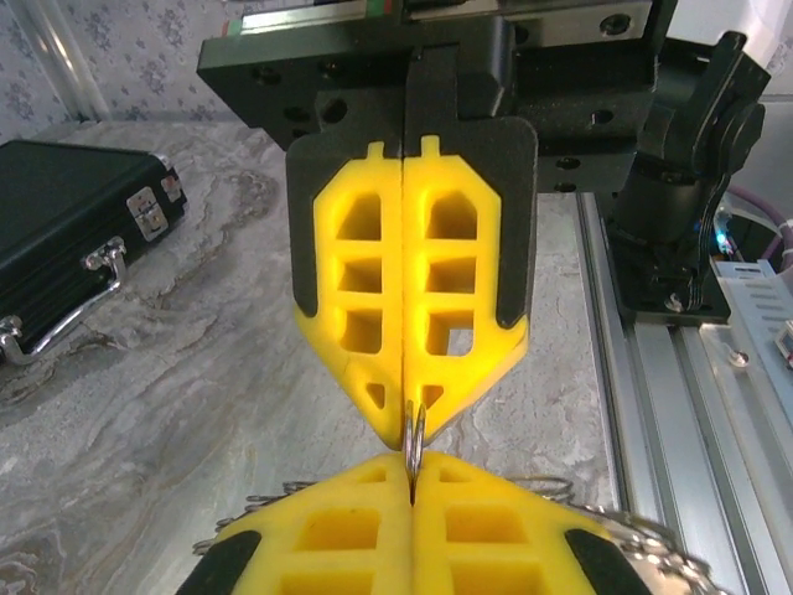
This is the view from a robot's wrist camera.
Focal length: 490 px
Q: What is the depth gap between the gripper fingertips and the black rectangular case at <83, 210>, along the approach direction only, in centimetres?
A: Only counting the approach direction, the black rectangular case at <83, 210> is forward of the fingertip plane by 28.6 centimetres.
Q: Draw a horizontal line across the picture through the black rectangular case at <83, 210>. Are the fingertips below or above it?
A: The fingertips appear below the black rectangular case at <83, 210> in the picture.
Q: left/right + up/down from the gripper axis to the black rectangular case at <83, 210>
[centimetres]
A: To line the gripper up with the black rectangular case at <83, 210> in its own frame, it should move 24.6 centimetres to the left and 2.5 centimetres down.
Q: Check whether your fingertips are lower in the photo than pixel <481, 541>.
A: No.
